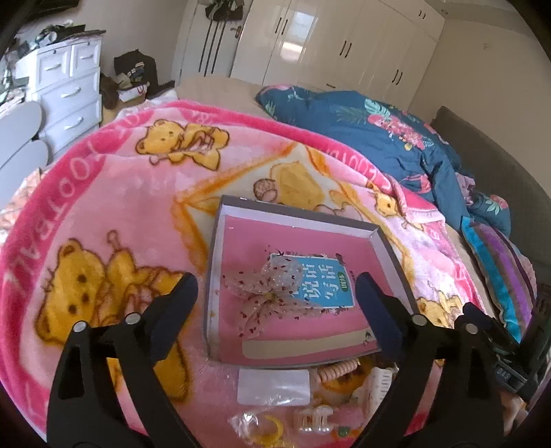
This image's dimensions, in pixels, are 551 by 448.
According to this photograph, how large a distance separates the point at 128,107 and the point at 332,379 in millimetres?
1743

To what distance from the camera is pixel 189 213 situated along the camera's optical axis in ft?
0.99

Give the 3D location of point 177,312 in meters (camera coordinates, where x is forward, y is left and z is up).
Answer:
(0.081, 0.043, -0.041)

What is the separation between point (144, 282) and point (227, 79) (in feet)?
4.87

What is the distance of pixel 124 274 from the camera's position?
0.675ft

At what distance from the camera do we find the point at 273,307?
0.22 m

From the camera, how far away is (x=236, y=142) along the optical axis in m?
0.50

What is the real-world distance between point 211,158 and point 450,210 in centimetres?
83.4

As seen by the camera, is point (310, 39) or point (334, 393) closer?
point (334, 393)

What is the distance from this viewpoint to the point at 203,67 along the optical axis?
236.6cm

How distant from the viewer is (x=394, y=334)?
6.5 centimetres

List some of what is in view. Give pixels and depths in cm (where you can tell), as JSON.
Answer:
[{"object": "box", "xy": [220, 221]}, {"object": "blanket", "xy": [121, 193], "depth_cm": 27.4}]

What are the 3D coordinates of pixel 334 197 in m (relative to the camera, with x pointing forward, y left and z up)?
(0.473, -0.135, 0.051)

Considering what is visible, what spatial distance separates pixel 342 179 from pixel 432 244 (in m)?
0.31

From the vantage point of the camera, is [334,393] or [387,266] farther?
[387,266]

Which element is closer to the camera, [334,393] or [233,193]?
[334,393]

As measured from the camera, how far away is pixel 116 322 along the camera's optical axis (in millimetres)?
157

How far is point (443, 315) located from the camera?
30.4cm
